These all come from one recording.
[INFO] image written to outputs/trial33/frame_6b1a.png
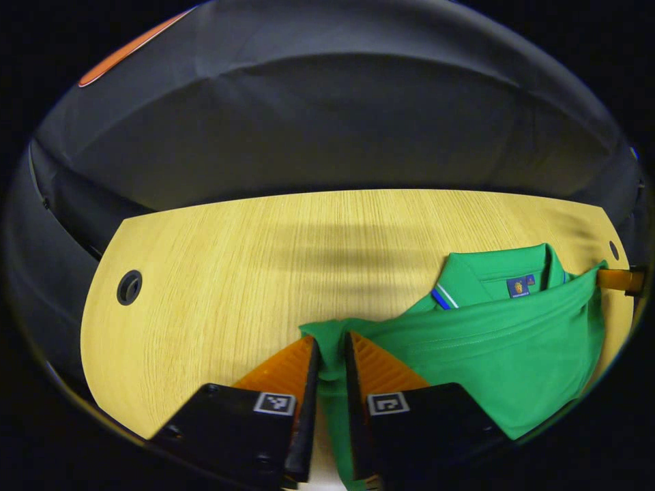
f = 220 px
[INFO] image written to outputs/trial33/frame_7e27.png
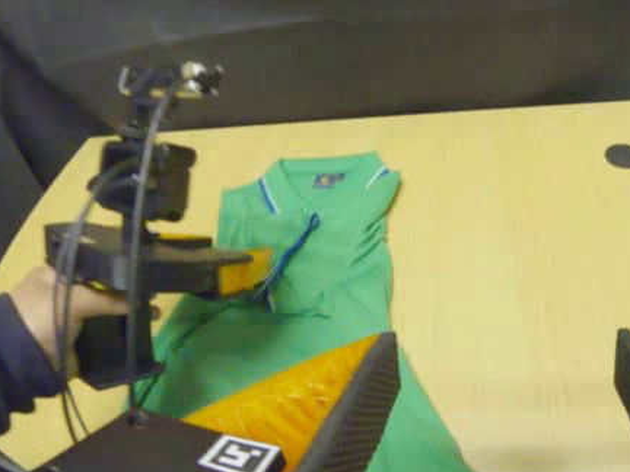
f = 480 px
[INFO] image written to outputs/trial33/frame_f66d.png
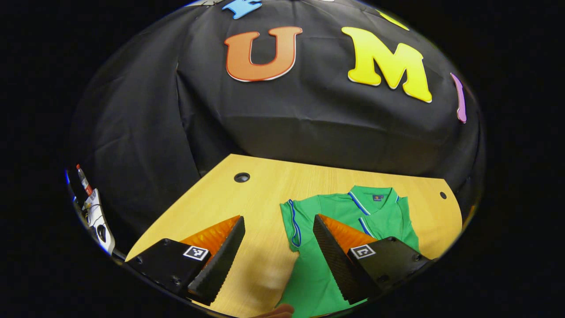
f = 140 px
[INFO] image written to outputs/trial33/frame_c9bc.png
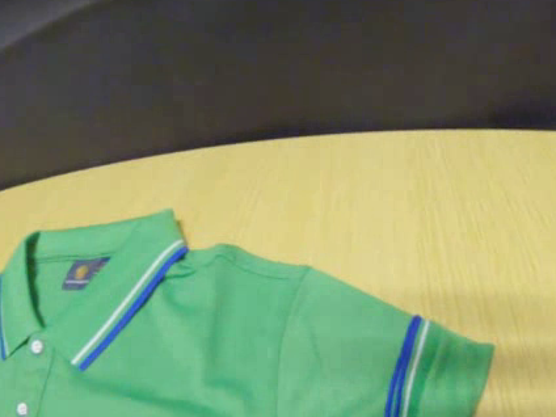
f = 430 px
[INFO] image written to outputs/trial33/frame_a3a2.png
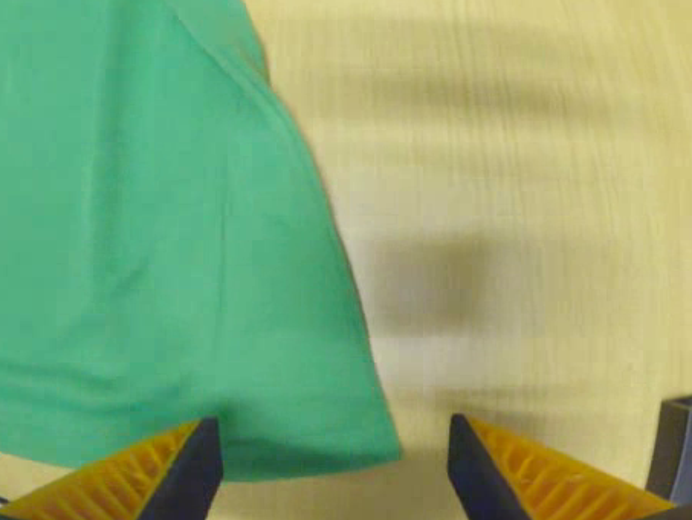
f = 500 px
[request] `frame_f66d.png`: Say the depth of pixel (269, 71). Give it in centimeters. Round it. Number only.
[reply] 36
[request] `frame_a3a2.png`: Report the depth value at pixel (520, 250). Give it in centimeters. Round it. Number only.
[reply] 16
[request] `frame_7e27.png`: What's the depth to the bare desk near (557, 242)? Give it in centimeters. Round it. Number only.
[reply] 45
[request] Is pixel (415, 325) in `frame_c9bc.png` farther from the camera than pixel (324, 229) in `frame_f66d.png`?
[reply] yes
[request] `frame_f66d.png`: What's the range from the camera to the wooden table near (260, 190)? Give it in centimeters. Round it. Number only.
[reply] 39
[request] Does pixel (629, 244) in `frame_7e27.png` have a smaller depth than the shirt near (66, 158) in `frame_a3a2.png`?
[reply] no
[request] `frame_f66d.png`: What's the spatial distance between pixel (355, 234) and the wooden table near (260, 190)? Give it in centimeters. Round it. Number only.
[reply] 32
